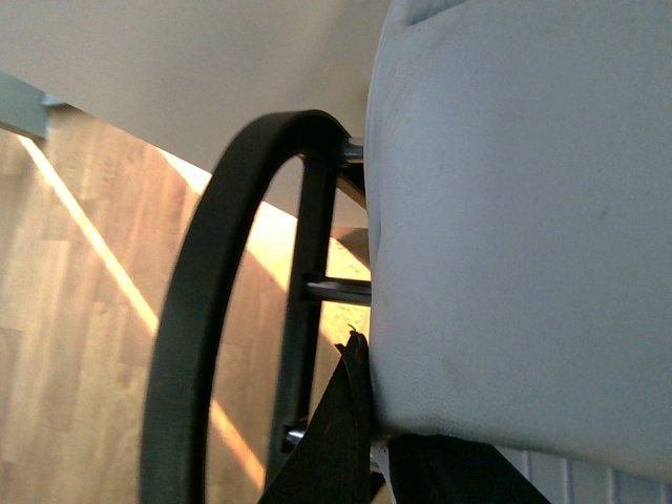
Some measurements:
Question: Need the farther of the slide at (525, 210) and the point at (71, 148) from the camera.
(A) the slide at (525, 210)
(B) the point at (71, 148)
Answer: (B)

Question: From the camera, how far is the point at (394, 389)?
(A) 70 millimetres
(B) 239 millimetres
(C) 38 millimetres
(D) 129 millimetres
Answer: (A)

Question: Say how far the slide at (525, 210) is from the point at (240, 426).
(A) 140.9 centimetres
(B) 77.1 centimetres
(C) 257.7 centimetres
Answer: (B)

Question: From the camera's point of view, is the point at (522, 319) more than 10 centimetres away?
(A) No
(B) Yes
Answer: (A)

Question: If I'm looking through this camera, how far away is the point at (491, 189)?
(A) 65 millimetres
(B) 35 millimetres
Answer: (A)

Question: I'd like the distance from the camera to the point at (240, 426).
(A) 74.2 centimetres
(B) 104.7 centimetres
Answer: (A)

